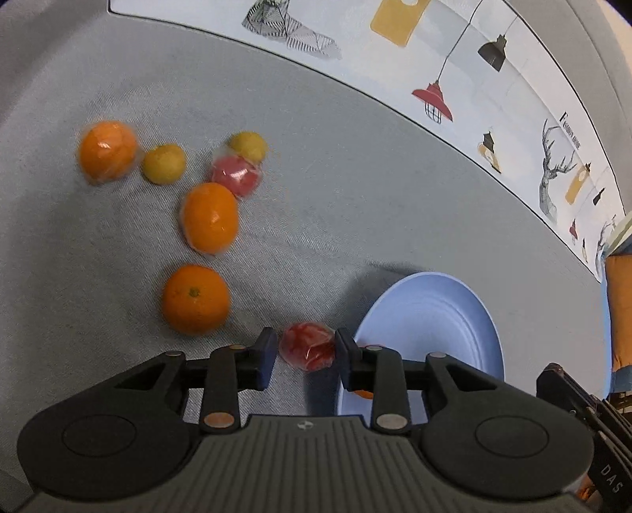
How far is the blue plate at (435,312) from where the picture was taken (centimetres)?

23.5 cm from the camera.

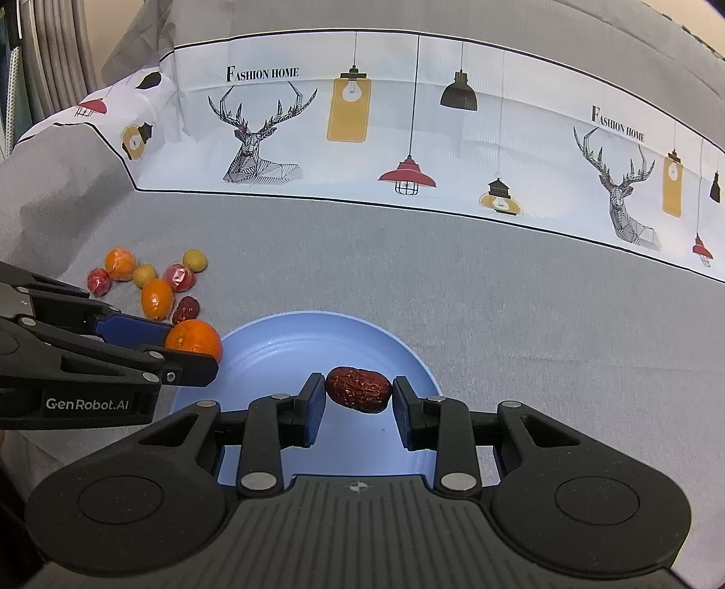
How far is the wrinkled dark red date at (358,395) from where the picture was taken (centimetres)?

13.4 cm from the camera.

